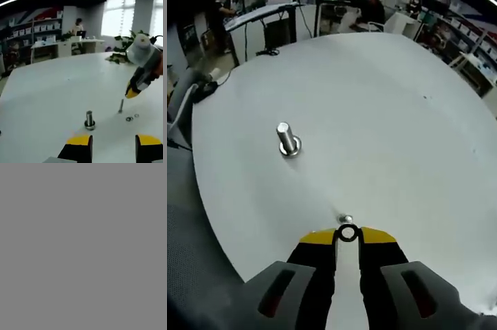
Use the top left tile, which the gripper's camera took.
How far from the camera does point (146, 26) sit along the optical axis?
6.731ft

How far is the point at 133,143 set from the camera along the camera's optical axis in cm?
23.9

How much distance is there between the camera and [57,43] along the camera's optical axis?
2.828 meters

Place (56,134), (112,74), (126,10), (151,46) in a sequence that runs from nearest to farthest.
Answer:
(151,46) → (56,134) → (112,74) → (126,10)

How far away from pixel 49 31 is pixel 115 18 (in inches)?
123.67

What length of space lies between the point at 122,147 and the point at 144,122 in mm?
136

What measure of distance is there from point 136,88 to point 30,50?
212.81 inches

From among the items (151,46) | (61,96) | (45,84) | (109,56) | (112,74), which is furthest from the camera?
(109,56)

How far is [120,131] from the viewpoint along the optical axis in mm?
288

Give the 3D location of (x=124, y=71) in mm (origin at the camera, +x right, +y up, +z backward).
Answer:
(322, 80, -741)

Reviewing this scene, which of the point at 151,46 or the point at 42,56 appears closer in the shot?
the point at 151,46

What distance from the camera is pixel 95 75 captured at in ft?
2.257

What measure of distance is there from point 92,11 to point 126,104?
5502 millimetres

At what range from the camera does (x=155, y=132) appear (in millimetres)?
250

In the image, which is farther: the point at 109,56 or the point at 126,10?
the point at 126,10

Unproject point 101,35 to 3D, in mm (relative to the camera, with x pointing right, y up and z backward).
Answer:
(776, 2015, -4192)

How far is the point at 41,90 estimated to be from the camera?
542mm

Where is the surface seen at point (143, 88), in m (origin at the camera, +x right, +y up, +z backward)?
(0.171, -0.018, -0.249)

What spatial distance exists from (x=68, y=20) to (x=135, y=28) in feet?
11.903

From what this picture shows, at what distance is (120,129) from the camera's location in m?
0.297

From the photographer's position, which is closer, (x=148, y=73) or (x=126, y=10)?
(x=148, y=73)

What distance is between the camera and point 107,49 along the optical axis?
377.9 cm

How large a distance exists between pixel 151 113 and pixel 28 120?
50.6cm
